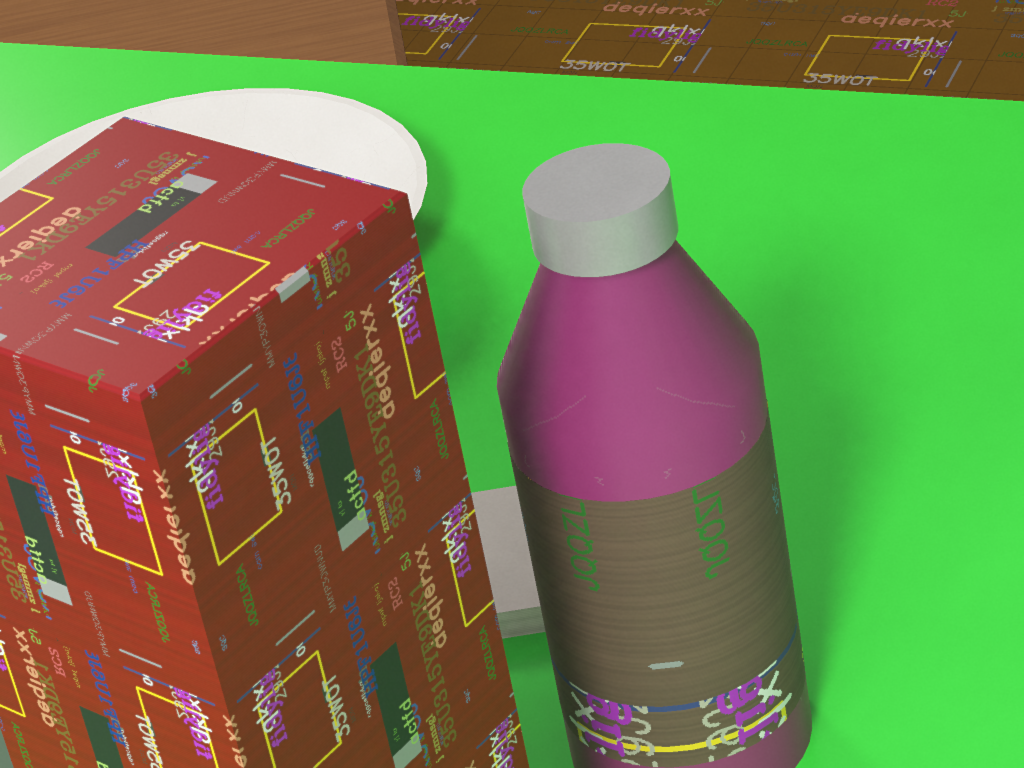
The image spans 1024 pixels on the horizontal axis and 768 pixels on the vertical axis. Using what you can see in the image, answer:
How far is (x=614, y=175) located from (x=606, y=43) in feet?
7.370

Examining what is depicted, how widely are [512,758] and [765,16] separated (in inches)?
89.92

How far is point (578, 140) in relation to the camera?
927 mm

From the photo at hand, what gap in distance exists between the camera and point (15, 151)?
98.0 centimetres

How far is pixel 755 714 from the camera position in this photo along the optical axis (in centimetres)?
66.3

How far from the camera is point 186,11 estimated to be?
6.550 ft

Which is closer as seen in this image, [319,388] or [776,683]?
[319,388]

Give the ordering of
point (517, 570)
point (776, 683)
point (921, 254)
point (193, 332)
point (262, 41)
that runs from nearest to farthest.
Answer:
point (193, 332), point (776, 683), point (517, 570), point (921, 254), point (262, 41)

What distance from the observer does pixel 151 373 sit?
0.497 m

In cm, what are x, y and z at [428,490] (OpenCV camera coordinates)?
(-1.5, 1.9, 55.9)

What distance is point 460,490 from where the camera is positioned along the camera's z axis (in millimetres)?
567

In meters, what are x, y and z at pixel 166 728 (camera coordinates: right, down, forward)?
(-0.062, 0.062, 0.546)

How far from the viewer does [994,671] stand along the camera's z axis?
69.7 cm

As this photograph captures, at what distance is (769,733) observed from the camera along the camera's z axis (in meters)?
0.669

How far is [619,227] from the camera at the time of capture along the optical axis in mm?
603

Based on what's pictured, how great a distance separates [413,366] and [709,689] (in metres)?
0.141

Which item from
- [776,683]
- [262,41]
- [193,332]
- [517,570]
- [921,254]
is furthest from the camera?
[262,41]

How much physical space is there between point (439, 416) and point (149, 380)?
0.076m

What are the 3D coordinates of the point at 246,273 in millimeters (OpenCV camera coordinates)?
(-45, -19, 518)

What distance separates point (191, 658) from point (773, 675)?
0.177 meters

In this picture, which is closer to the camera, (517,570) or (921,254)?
(517,570)

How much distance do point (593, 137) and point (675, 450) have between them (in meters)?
0.320
